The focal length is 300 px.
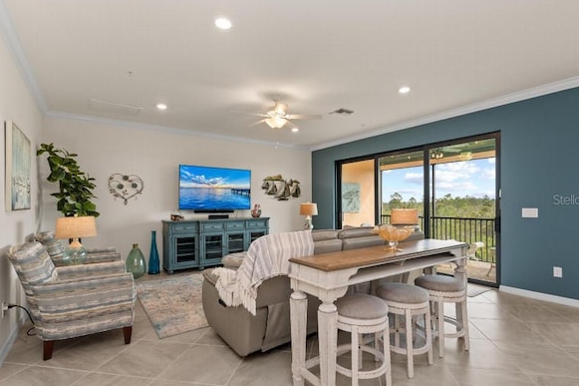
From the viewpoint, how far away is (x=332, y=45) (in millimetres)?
2772

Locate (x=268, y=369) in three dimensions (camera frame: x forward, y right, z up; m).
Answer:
(2.22, -0.15, -1.31)

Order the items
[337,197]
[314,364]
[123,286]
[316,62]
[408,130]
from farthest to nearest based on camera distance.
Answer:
[337,197], [408,130], [316,62], [123,286], [314,364]

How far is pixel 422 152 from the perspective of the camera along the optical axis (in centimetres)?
531

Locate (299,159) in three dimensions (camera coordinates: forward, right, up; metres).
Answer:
(7.51, 0.25, 0.83)

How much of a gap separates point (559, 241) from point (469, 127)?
1.92 meters

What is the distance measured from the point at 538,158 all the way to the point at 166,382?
15.5 feet

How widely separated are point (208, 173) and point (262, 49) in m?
3.51

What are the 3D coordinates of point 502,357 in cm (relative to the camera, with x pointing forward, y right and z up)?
(235, 169, -130)

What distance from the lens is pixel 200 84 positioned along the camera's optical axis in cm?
366

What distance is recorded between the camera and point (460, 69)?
3.26 metres

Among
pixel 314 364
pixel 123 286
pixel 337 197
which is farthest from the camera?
pixel 337 197

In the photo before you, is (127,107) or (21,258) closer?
(21,258)

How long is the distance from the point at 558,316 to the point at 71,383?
4509 mm

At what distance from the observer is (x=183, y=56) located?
9.79 ft

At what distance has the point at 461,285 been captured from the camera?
7.97 ft

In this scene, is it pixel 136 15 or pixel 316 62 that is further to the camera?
pixel 316 62

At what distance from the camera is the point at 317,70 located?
10.8ft

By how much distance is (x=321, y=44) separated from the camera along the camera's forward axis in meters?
2.75

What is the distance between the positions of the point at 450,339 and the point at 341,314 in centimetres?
150

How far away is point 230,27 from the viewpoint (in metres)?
2.49

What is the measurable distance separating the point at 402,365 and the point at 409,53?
108 inches

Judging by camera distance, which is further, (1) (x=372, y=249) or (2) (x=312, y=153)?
(2) (x=312, y=153)
